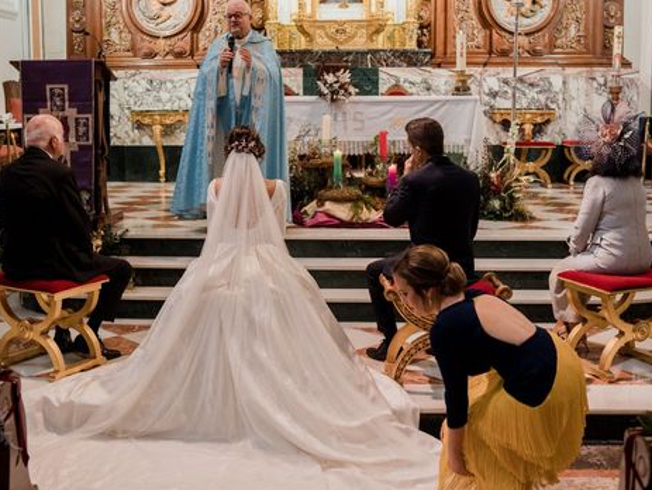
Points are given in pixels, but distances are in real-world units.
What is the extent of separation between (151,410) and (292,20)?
29.2 ft

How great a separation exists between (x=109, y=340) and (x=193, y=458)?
7.99 ft

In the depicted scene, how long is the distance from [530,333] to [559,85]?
957 centimetres

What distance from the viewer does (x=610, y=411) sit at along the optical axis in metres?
4.32

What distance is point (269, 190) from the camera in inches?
203

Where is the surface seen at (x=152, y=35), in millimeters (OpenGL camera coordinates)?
(-2344, 2831, -12166)

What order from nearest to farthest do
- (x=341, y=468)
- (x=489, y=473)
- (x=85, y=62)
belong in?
1. (x=489, y=473)
2. (x=341, y=468)
3. (x=85, y=62)

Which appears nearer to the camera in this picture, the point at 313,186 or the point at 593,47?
the point at 313,186

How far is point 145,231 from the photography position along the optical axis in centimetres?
776

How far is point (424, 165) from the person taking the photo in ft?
16.9

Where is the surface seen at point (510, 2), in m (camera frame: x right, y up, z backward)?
(2.47, 3.26, -12.19)

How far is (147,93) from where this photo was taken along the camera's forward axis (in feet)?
39.3

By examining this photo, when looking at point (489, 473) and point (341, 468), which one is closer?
point (489, 473)

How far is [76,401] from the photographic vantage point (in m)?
4.28

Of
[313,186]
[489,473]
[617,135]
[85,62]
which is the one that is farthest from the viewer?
[313,186]

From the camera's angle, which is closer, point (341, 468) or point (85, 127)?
point (341, 468)

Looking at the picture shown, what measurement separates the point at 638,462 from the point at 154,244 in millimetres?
5659

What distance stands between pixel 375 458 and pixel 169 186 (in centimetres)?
839

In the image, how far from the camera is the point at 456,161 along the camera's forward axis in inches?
372

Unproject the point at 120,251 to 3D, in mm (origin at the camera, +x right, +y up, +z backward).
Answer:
(-1708, -53, -7500)

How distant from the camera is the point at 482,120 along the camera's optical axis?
31.2 feet

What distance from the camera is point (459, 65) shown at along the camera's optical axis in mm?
9610

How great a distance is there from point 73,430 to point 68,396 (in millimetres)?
164
